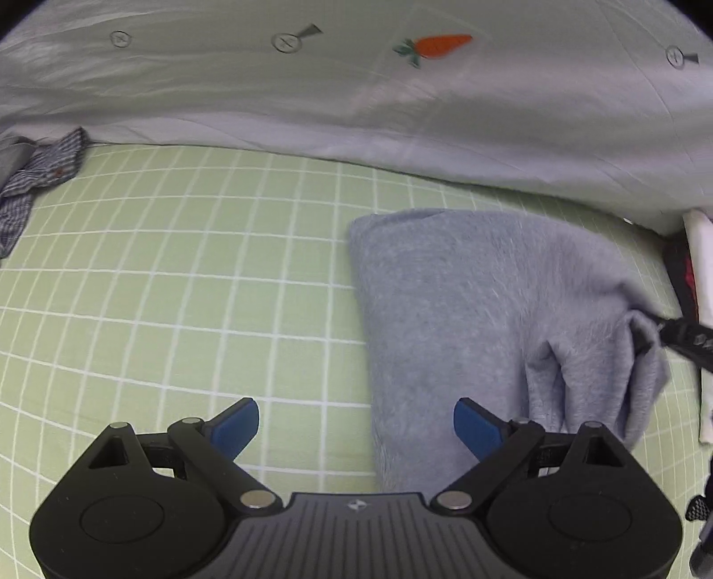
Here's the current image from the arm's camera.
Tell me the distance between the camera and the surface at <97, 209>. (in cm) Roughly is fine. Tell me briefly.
The depth is 26 centimeters.
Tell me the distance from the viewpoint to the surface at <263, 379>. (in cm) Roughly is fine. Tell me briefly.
It's roughly 22 centimeters from the lens.
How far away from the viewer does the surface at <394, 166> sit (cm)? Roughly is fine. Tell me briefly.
Around 33 centimeters.
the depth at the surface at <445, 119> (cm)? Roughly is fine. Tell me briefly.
Somewhere near 28 centimeters.
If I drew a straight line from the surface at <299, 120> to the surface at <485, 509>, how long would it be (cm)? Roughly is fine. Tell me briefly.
roughly 37 centimeters
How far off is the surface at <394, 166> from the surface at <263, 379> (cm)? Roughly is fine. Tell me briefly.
It comes to 26 centimeters.
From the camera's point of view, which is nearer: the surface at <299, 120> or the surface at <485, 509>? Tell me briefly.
Pretty sure it's the surface at <485, 509>.
